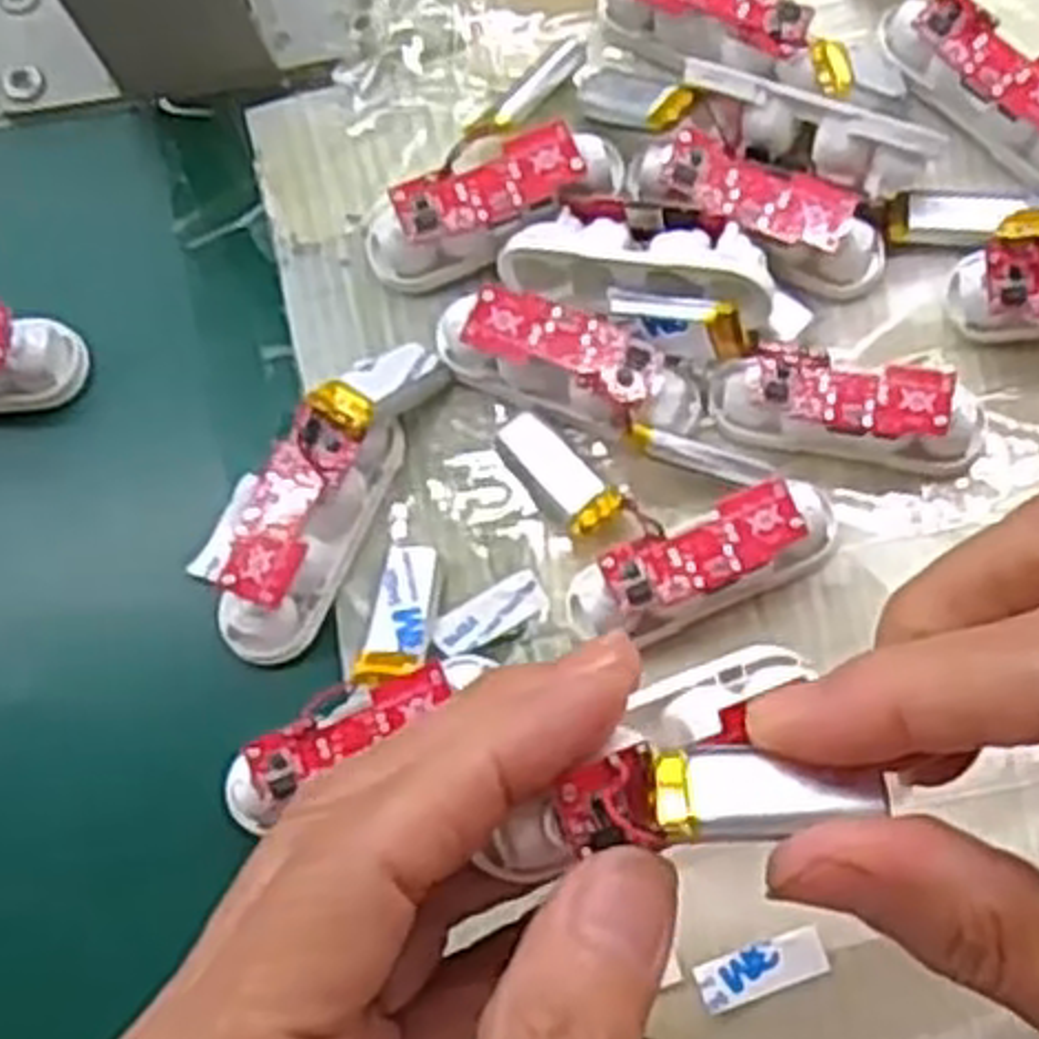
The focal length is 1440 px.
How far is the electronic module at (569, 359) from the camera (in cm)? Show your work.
Edge pixels: (441, 319), (703, 412)
True span ≈ 6.3 cm
Span in pixels = √((703 - 441)² + (412 - 319)²) = 278 px
Depth = focal length × true span / span in pixels = 1440 × 6.3 / 278 = 32.6 cm
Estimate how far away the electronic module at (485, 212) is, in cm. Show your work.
Edge pixels: (367, 261), (616, 154)
True span ≈ 6.4 cm
Span in pixels = √((616 - 367)² + (261 - 154)²) = 271 px
Depth = focal length × true span / span in pixels = 1440 × 6.4 / 271 = 34.0 cm
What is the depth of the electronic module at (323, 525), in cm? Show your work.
Edge pixels: (422, 344), (240, 659)
True span ≈ 8.1 cm
Span in pixels = √((422 - 240)² + (659 - 344)²) = 364 px
Depth = focal length × true span / span in pixels = 1440 × 8.1 / 364 = 32.0 cm
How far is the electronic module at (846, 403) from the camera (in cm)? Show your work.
Edge pixels: (708, 385), (984, 431)
True span ≈ 6.3 cm
Span in pixels = √((984 - 708)² + (431 - 385)²) = 280 px
Depth = focal length × true span / span in pixels = 1440 × 6.3 / 280 = 32.4 cm
